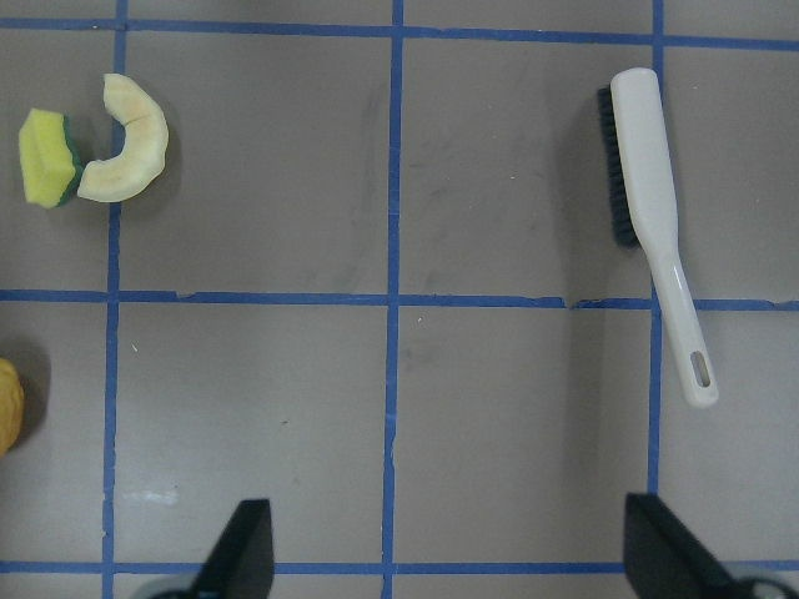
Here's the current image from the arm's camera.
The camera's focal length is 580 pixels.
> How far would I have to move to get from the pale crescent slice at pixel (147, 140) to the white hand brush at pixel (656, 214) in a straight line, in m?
0.422 m.
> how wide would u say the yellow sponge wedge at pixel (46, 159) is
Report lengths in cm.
4.7 cm.
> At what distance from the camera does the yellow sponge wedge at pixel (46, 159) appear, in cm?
46.7 cm.
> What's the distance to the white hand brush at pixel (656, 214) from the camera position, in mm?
463 mm.
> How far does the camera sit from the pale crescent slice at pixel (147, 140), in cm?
48.1 cm.
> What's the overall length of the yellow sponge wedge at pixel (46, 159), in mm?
79 mm.
